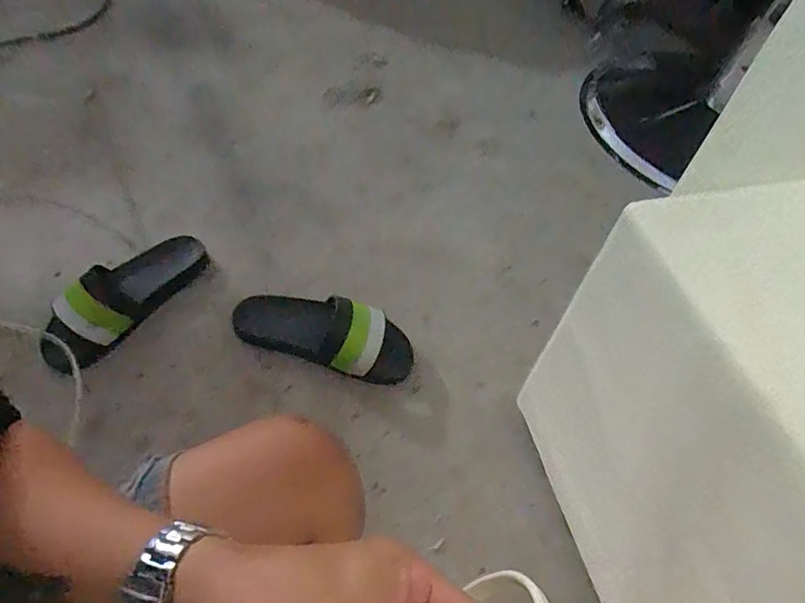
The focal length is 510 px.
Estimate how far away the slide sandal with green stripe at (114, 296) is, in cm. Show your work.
Opposite edges: (47, 364), (194, 237)
Actual size ≈ 28.4 cm
Apparent size = √((194 − 47)² + (364 − 237)²) = 194 px
Distance = focal length × actual size / apparent size = 510 × 28.4 / 194 = 74.7 cm
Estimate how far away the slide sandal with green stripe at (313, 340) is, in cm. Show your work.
Opposite edges: (236, 306), (414, 363)
Actual size ≈ 26.6 cm
Apparent size = √((414 − 236)² + (363 − 306)²) = 187 px
Distance = focal length × actual size / apparent size = 510 × 26.6 / 187 = 72.5 cm
